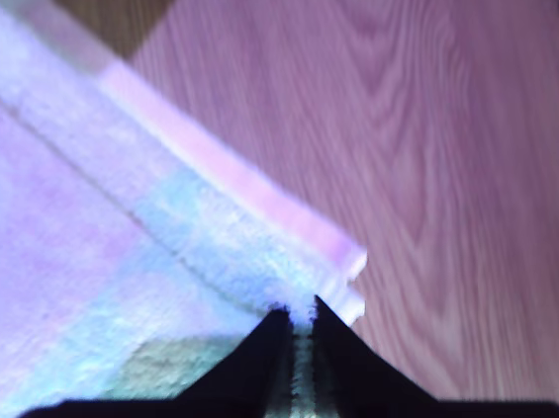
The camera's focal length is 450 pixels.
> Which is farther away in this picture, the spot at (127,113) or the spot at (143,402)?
the spot at (127,113)
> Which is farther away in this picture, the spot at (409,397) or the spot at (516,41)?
the spot at (516,41)
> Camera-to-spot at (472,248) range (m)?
0.219 m
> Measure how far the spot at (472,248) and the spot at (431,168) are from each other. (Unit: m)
0.044 m
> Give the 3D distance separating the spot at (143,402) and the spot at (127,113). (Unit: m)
0.140 m
